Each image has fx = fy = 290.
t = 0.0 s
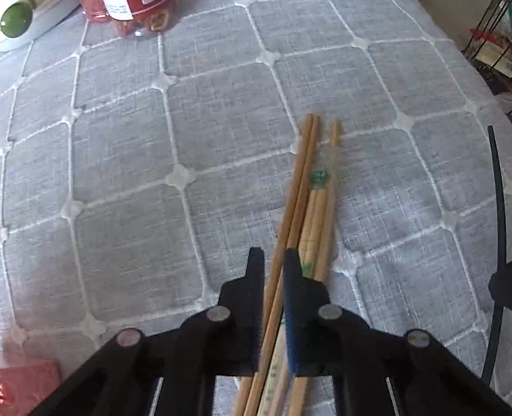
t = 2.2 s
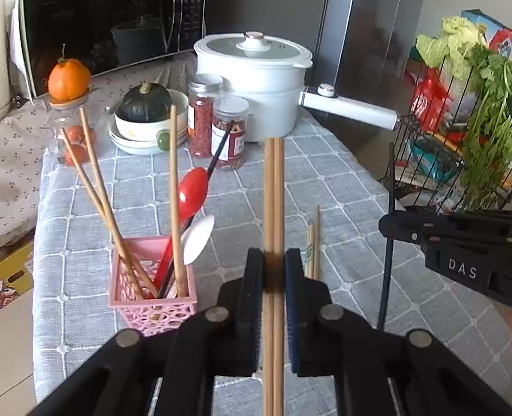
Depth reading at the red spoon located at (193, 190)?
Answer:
25 cm
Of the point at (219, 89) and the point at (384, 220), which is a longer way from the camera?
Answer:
the point at (219, 89)
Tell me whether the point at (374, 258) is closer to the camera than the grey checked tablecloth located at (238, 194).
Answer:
yes
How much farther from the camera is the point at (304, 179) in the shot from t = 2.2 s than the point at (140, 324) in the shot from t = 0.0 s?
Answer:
37 cm
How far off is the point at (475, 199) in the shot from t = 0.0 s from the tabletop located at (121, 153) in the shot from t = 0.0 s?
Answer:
23 cm
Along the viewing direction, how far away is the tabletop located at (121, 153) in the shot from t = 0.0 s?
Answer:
16 cm
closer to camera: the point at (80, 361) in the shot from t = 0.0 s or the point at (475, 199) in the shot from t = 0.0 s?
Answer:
the point at (80, 361) in the shot from t = 0.0 s
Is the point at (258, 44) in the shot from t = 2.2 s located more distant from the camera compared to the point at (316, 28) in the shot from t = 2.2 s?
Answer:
no
